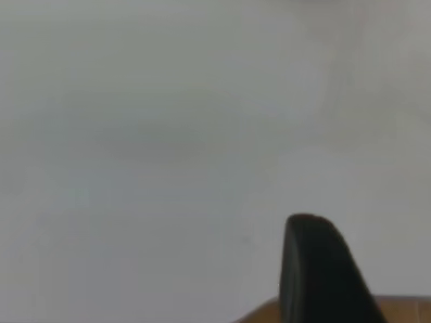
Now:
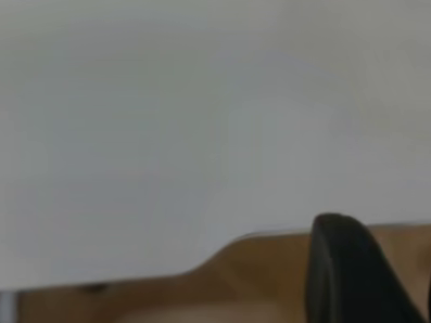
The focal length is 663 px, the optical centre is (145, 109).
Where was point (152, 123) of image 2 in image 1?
[193, 166]
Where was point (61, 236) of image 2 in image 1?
[89, 273]
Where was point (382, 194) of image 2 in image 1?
[430, 264]
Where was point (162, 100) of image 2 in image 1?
[205, 144]
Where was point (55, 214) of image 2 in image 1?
[86, 249]
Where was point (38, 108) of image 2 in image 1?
[79, 141]
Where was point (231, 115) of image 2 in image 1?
[275, 166]
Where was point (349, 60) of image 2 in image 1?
[400, 123]
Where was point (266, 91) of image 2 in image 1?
[312, 146]
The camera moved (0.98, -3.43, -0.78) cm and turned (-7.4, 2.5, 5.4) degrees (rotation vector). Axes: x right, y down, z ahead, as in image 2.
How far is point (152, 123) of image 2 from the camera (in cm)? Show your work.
Same point in image 1: (193, 166)
Lens distortion: small
Corrected for the turn = (193, 166) rotated by (7.4, -2.5, -5.4) degrees = (165, 77)
Parallax in y = 77 - 123 = -46 px
Pixels from centre = 77 - 109 = -32 px
Depth = (focal length × move down - pixels from centre × move ahead) / parallax = (663 × (-3.43) - (-32) × (-0.78)) / (-46) = (-2274.09 - 24.96) / (-46) = -2299.05 / (-46) = 50.0 cm
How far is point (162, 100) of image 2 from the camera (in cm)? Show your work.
Same point in image 1: (205, 144)
Lens distortion: small
Corrected for the turn = (205, 144) rotated by (7.4, -2.5, -5.4) degrees = (175, 54)
Parallax in y = 54 - 100 = -46 px
Pixels from centre = 54 - 109 = -55 px
Depth = (focal length × move down - pixels from centre × move ahead) / parallax = (663 × (-3.43) - (-55) × (-0.78)) / (-46) = (-2274.09 - 42.9) / (-46) = -2316.99 / (-46) = 50.4 cm
